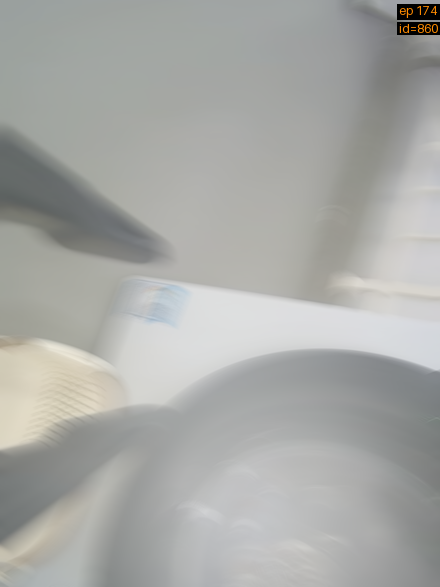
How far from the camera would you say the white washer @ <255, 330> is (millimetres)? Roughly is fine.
492mm
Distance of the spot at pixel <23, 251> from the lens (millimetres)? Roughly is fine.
514mm
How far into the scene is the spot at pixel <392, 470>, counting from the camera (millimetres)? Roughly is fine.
363mm
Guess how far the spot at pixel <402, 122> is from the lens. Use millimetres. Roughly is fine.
1568mm
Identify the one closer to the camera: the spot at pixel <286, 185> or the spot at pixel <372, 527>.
the spot at pixel <372, 527>
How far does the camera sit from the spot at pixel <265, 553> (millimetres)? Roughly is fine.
389mm
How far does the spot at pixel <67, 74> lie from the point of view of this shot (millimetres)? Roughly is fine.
549mm
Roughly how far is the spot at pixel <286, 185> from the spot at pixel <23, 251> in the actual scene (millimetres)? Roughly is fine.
824mm
